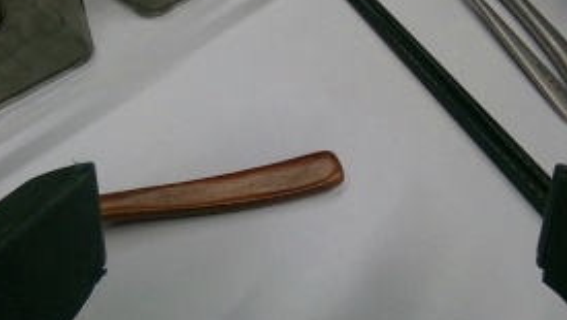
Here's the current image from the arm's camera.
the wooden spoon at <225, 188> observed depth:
160 mm.
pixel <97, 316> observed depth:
136 mm.
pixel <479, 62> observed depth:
231 mm.
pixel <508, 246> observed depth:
167 mm.
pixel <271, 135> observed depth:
186 mm.
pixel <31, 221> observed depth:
65 mm.
